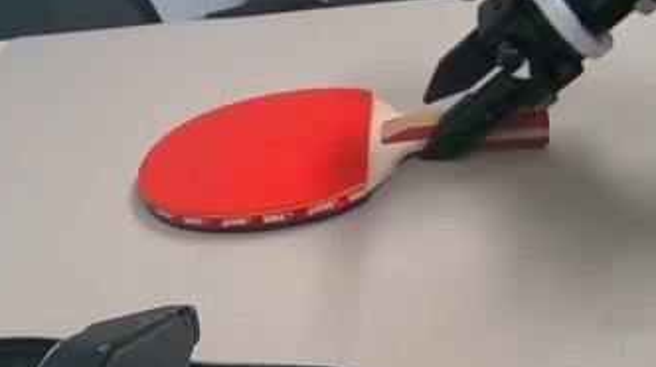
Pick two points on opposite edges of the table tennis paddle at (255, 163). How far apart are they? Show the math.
Actual size ≈ 18.5 cm
Edges: (139, 183), (430, 135)
Apparent size = √((430 - 139)² + (183 - 135)²) = 295 px
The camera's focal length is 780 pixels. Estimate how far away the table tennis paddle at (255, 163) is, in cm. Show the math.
Depth = focal length · actual size / apparent size = 780 · 18.5 / 295 = 48.9 cm
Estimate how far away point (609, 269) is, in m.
0.376
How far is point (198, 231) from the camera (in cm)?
45.1
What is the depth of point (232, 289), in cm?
40.6
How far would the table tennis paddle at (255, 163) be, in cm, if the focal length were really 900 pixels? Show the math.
Depth = focal length · actual size / apparent size = 900 · 18.5 / 295 = 56.4 cm
